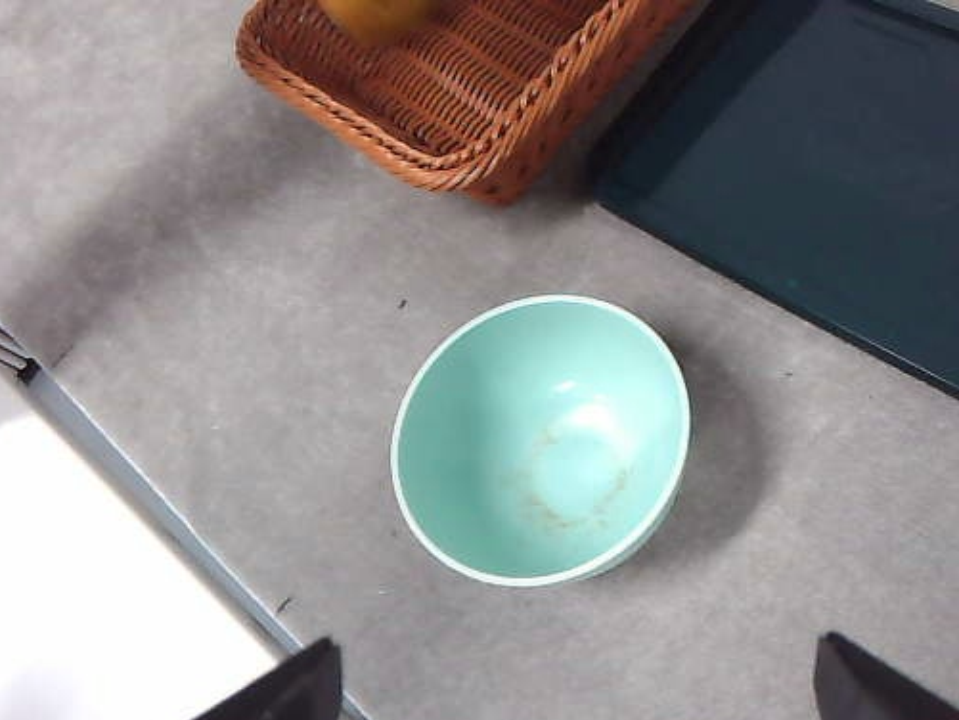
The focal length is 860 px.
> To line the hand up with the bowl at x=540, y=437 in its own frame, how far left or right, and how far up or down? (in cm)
left by 1.7 centimetres and down by 6.0 centimetres
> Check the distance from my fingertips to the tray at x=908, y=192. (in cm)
roughly 33.0 centimetres
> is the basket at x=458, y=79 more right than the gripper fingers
no
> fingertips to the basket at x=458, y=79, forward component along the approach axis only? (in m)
roughly 0.415 metres
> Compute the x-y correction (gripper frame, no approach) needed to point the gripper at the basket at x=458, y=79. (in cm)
left by 6.6 centimetres and up by 9.3 centimetres
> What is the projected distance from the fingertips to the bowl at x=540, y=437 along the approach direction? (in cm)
roughly 26.2 centimetres
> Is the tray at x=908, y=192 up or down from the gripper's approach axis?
up
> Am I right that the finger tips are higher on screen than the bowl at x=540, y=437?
no
